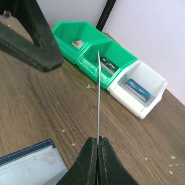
<question>Given pixel 6,94 and pixel 177,82, return the one farther from the camera. Reply in plain English.</question>
<answer>Comparing pixel 177,82 and pixel 6,94, the more distant object is pixel 177,82.</answer>
<question>Depth of pixel 6,51 from the viewer in mm? No need to be exact. Reply in plain English.</question>
<answer>The distance between the lens and pixel 6,51 is 82 mm.</answer>
<question>Between pixel 94,60 and pixel 15,132, which is at greater depth? Reply in plain English.</question>
<answer>Checking pixel 94,60 against pixel 15,132, the farther from the camera turns out to be pixel 94,60.</answer>
<question>If I'm looking through this camera, how far away is pixel 138,68 in mm? No need to be exact. Reply in plain English.</question>
<answer>Seen from the camera, pixel 138,68 lies at a depth of 505 mm.</answer>
<question>Is the gap between the camera and pixel 94,132 smaller than 730 mm?</question>
<answer>yes</answer>
